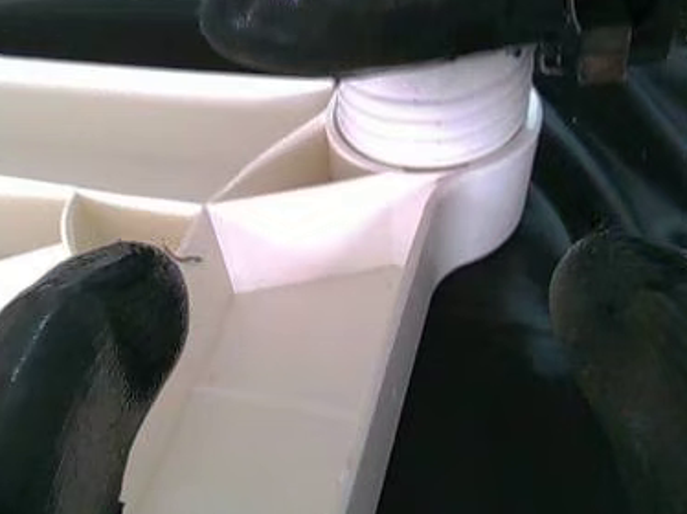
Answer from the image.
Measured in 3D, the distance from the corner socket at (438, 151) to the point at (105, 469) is 0.128m.
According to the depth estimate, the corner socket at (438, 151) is 0.183m from the camera.
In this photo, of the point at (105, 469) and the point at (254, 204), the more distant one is the point at (254, 204).
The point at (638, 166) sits 0.236m from the camera.
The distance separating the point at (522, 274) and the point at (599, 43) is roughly 0.081m.
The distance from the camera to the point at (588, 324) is 0.093m.
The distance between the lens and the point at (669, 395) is 0.074m.
